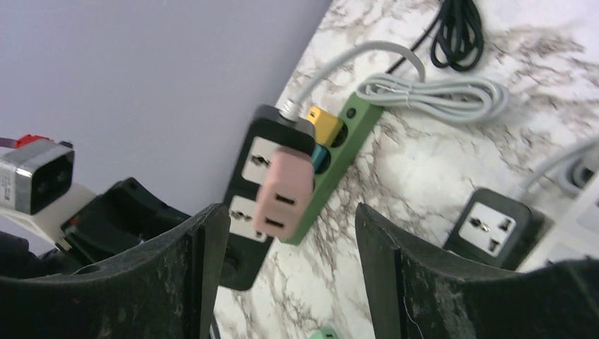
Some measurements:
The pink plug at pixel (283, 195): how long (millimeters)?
54 millimeters.
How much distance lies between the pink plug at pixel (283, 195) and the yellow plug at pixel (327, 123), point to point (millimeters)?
257 millimeters.
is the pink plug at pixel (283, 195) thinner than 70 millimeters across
Yes.
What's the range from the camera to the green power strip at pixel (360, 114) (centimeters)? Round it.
41 centimeters.
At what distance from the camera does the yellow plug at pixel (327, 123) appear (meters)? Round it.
0.41 meters.
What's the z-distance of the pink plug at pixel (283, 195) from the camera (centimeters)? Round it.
17 centimeters.
